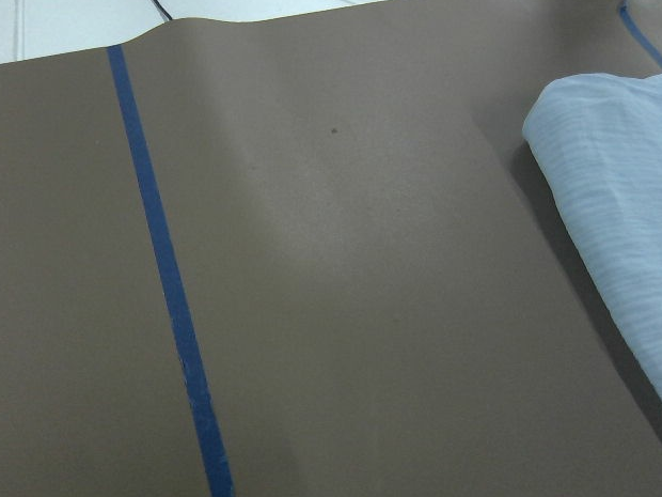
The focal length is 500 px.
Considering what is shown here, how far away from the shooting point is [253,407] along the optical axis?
23.7 centimetres

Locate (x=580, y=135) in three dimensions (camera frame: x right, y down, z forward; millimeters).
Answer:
(156, -71, 310)

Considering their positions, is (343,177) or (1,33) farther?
(1,33)

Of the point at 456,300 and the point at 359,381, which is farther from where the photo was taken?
the point at 456,300

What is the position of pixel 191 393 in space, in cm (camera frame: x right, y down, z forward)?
(-6.7, 7.0, 23.8)

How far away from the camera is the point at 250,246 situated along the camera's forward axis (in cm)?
27.9

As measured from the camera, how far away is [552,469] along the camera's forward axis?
0.234 metres

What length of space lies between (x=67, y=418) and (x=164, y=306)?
0.219 ft

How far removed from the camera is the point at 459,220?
30.1 cm

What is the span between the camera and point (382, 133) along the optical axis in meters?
0.330

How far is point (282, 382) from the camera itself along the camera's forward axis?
0.244 metres

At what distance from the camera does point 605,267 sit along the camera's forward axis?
11.04 inches

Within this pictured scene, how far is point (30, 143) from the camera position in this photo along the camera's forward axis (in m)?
0.300

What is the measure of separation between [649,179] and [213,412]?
0.310 metres

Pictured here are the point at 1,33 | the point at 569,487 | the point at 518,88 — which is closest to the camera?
the point at 569,487

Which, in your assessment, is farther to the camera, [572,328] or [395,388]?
[572,328]

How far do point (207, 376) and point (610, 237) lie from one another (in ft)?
0.776

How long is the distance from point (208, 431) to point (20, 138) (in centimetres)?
21.3

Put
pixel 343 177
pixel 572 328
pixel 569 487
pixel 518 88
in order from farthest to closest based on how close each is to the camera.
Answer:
pixel 518 88, pixel 343 177, pixel 572 328, pixel 569 487

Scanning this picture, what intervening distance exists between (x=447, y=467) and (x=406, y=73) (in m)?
0.263

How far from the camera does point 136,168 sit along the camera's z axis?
29.8cm

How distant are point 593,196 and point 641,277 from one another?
0.056m

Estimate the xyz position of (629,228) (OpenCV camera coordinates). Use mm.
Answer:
(175, -12, 290)
